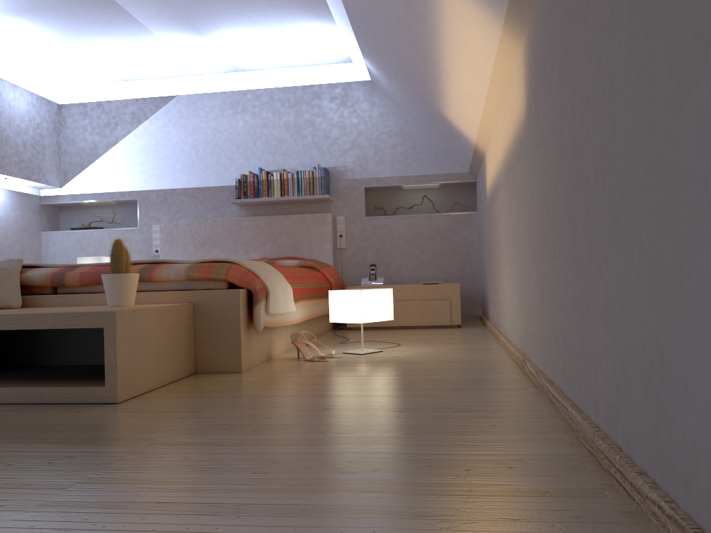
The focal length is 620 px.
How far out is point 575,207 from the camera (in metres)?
1.47

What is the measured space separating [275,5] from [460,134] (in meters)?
1.63

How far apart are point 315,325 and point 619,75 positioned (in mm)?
3238

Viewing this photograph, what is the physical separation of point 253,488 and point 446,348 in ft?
7.43

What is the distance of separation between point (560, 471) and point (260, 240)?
4689 millimetres

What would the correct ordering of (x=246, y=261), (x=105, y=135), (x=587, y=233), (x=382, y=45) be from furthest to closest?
(x=105, y=135)
(x=382, y=45)
(x=246, y=261)
(x=587, y=233)

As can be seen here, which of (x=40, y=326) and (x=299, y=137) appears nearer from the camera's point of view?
(x=40, y=326)

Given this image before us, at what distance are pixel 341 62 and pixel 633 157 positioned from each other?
496 centimetres

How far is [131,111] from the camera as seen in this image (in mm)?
5969

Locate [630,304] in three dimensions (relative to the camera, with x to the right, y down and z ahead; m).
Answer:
(0.48, 0.07, 1.06)

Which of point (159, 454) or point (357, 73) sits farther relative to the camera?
point (357, 73)

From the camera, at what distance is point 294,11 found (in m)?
4.56

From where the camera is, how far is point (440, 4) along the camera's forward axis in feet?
8.63

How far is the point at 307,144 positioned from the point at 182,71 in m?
1.36

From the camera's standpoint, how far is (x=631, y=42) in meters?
1.01

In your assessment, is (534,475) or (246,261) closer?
(534,475)

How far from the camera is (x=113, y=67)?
5.60 metres

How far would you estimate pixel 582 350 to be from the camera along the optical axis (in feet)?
4.78

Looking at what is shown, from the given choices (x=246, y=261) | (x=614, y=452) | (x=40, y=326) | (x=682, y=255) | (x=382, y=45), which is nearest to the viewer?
(x=682, y=255)

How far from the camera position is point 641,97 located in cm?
97

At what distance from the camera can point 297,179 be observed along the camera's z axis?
5523 millimetres

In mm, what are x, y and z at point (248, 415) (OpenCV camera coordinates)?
(-312, 433, 1790)

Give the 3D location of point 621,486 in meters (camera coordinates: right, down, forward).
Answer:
(0.46, 0.38, 1.07)
